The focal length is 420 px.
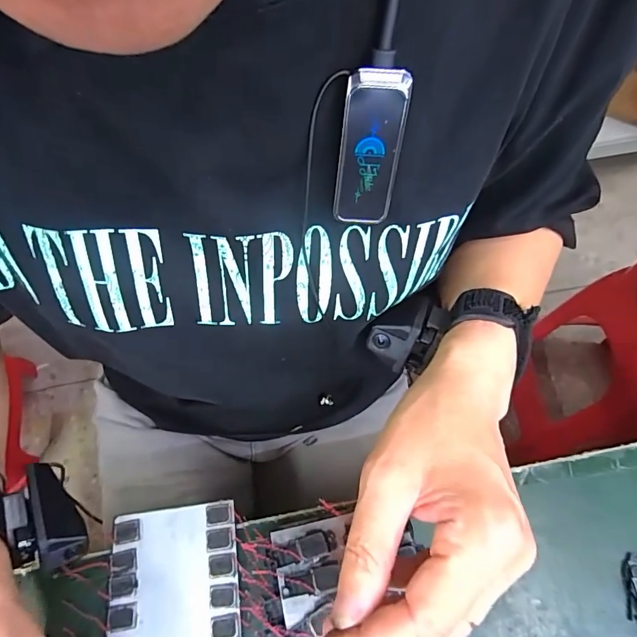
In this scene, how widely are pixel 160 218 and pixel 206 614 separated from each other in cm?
23.5

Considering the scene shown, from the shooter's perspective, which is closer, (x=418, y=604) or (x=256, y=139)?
(x=418, y=604)

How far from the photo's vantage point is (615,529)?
288 millimetres

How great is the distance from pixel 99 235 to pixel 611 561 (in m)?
0.362

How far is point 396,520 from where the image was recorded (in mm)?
177

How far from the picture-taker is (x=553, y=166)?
27.1 centimetres

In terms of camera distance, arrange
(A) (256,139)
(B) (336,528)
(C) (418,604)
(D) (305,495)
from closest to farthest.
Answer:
(C) (418,604)
(A) (256,139)
(B) (336,528)
(D) (305,495)

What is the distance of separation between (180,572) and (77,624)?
66 mm

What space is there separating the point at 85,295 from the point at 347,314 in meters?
0.146

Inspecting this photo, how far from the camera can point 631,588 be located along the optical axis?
27.0 centimetres

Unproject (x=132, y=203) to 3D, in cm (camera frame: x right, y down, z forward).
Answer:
(-8.6, -5.3, 19.1)

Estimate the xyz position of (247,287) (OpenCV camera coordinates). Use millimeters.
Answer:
(-40, -17, 235)

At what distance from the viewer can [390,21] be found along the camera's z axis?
167mm

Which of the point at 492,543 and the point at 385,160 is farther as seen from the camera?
the point at 385,160

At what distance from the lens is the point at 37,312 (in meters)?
0.250

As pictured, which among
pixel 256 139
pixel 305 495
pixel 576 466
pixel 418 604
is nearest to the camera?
pixel 418 604

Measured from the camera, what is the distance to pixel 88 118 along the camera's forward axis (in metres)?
0.166

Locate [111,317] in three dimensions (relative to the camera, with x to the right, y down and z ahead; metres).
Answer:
(-0.115, -0.001, 0.228)

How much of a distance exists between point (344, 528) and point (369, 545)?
0.086 m

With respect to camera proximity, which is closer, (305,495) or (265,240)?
(265,240)

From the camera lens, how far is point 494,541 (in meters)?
0.154

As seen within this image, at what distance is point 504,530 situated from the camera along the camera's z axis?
0.511 feet

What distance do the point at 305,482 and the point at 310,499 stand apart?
17mm
